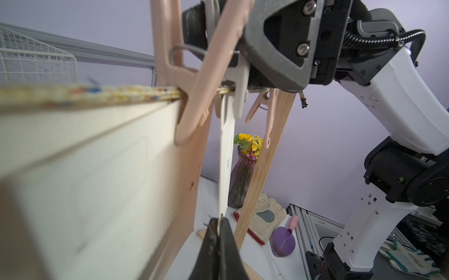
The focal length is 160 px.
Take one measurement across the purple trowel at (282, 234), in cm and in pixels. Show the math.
Physical span ≈ 7.1 cm
Edge pixels: (273, 234), (293, 236)
Span in pixels = √((293 − 273)² + (236 − 234)²) = 20 px
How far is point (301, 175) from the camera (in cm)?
68.1
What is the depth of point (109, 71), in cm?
44.8
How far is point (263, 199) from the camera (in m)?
0.688
